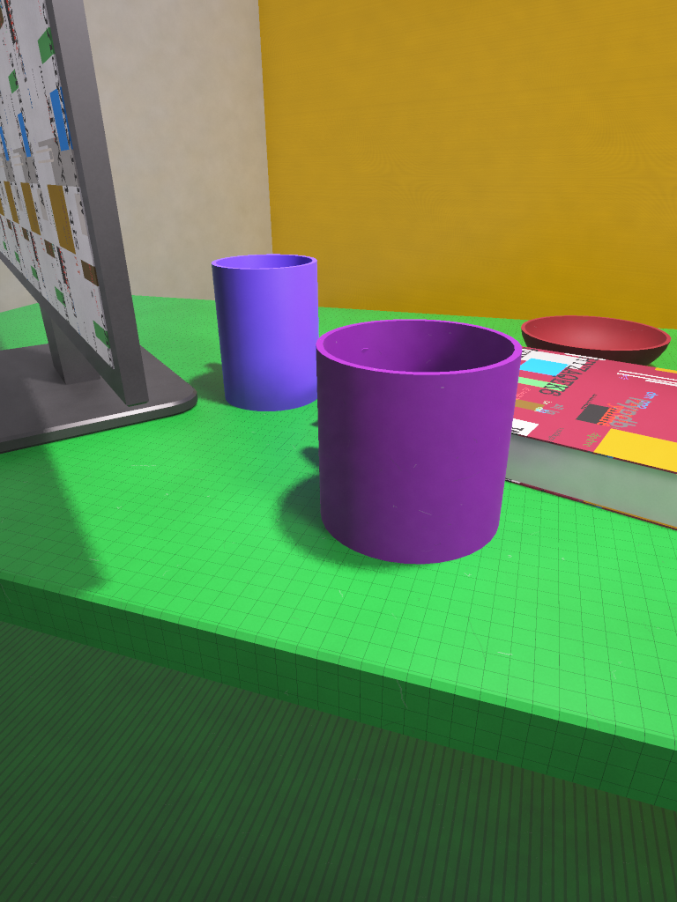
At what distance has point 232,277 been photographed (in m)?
0.371

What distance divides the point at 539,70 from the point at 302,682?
3440 millimetres

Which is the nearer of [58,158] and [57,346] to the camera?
[58,158]

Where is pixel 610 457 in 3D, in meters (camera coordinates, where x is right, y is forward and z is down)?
(0.130, 0.274, 0.003)

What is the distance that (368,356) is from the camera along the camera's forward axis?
0.289 meters

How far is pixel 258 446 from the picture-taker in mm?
356

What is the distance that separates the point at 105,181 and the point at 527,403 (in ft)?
0.817

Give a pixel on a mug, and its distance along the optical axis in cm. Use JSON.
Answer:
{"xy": [414, 436], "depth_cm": 22.1}

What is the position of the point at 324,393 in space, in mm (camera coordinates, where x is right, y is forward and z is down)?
(-6, 241, -24)

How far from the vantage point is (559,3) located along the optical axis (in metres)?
2.695

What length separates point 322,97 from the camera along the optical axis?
12.300 ft

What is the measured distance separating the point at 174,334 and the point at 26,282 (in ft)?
0.702

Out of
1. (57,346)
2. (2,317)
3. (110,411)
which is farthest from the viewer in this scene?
(2,317)

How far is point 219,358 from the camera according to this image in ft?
1.721

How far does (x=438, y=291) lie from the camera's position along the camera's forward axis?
11.954ft

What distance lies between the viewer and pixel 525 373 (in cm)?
38.5

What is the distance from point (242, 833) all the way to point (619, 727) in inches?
43.74

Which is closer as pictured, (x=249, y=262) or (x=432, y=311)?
(x=249, y=262)
